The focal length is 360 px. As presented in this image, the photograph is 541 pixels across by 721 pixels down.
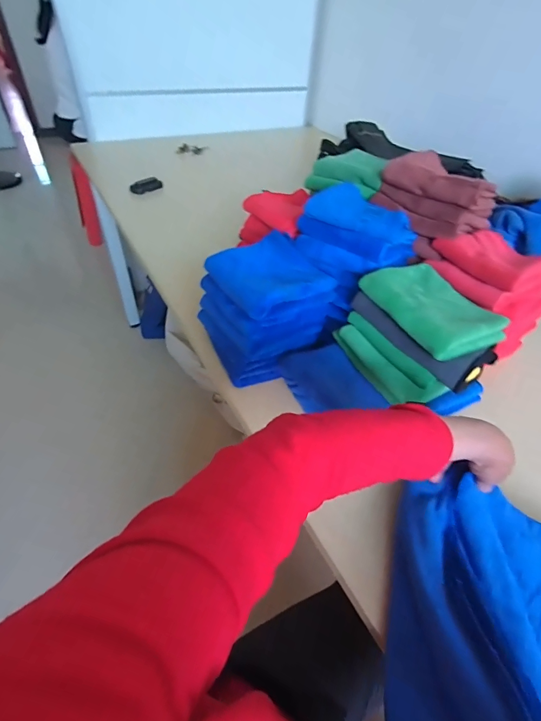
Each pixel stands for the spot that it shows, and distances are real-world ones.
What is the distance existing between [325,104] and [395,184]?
1763mm

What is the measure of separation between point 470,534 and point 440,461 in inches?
5.85

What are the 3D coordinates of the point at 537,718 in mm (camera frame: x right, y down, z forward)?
(189, 254, 256)

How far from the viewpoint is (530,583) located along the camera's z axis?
1.304 feet

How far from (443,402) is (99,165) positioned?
161.2 centimetres

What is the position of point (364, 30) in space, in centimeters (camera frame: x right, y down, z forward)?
(46.1, -161.3, 176.2)

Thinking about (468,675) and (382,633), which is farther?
(382,633)

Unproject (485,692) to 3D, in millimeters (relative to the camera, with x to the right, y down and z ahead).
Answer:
(166, 256, 279)

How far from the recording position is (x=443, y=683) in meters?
0.307

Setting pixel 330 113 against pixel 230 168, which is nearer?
pixel 230 168

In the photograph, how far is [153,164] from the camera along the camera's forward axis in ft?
5.115

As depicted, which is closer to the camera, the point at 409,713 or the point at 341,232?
the point at 409,713

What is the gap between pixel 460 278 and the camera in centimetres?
60.6

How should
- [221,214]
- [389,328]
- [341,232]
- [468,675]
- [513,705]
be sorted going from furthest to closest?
[221,214] → [341,232] → [389,328] → [468,675] → [513,705]

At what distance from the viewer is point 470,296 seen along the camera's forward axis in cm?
59.3

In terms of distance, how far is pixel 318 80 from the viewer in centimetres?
193.1

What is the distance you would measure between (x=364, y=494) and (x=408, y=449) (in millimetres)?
169

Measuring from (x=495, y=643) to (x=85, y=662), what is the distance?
0.338 m

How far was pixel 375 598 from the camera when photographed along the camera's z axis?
40.8 cm

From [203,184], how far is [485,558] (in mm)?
1697

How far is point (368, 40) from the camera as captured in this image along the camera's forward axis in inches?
70.13

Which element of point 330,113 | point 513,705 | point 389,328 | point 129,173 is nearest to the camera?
point 513,705

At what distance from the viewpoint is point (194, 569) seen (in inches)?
6.85
